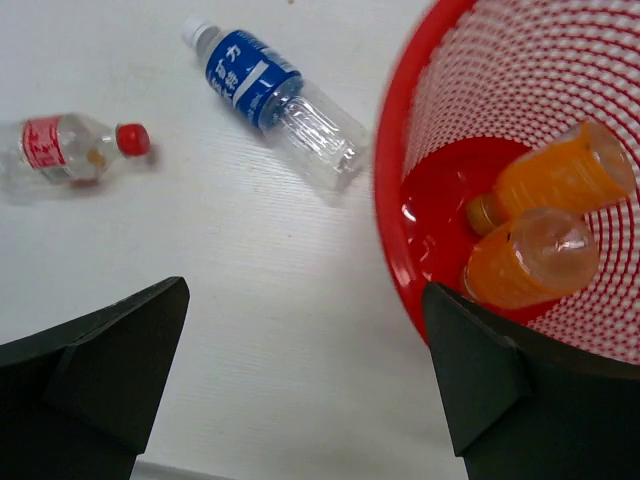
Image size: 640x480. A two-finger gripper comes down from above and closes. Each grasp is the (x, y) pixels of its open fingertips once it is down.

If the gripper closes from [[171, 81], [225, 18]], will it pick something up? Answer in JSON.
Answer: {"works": false, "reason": "off_balance"}

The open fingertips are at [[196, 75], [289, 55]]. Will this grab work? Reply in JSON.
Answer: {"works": true}

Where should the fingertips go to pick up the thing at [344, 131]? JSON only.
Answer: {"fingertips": [[247, 135], [292, 56]]}

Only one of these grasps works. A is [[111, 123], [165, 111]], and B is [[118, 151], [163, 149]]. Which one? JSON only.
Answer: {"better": "B", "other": "slips"}

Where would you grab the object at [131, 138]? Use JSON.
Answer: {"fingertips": [[116, 150], [166, 144]]}

